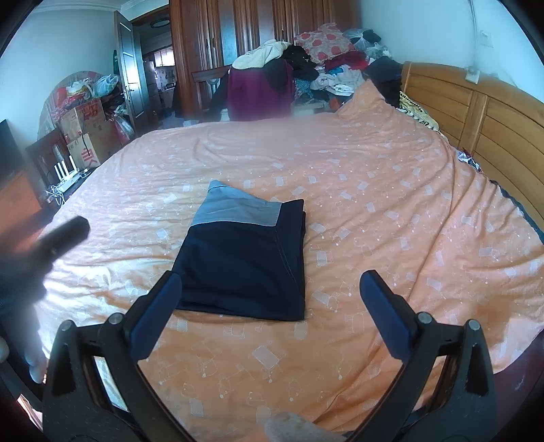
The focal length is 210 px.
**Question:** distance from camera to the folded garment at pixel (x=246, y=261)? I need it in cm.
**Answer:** 39.0 cm.

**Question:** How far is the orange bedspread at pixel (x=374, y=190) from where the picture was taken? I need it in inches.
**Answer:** 22.2 in.

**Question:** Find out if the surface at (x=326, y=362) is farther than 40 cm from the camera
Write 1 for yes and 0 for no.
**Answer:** 0

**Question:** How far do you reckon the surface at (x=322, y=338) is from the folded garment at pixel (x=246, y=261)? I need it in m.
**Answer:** 0.197 m.

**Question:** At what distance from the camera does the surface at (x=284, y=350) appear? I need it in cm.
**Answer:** 28.0 cm.

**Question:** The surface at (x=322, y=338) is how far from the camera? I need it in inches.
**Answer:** 11.5 in.

